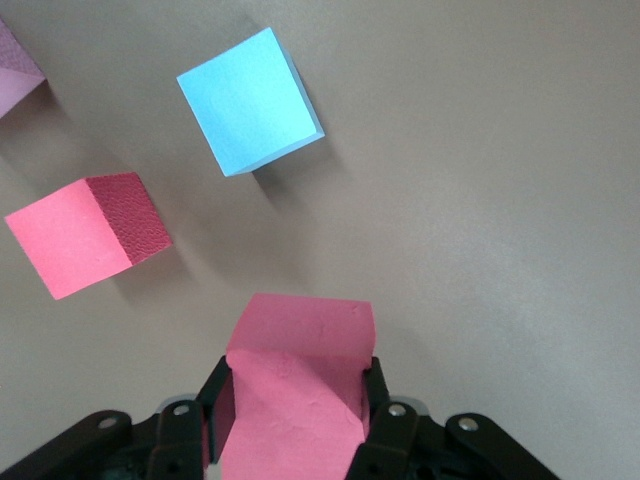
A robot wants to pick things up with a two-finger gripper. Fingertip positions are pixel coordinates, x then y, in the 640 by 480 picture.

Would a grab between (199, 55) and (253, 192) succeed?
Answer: Yes

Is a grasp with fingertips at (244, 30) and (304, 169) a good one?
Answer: Yes

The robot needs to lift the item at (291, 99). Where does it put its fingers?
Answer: [[196, 133], [320, 74]]

